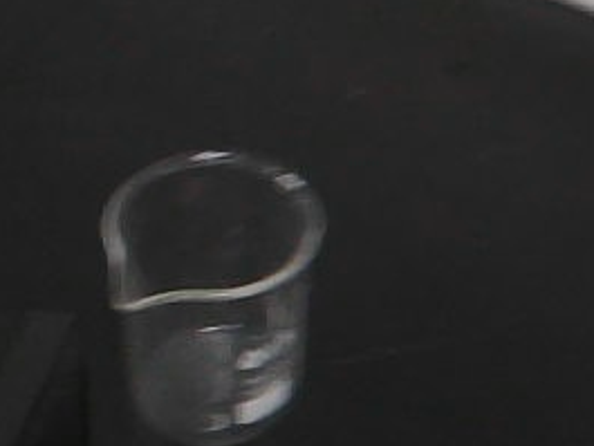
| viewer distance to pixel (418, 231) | 43 centimeters. |
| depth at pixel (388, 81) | 50 centimeters. |
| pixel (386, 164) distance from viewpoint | 46 centimeters. |
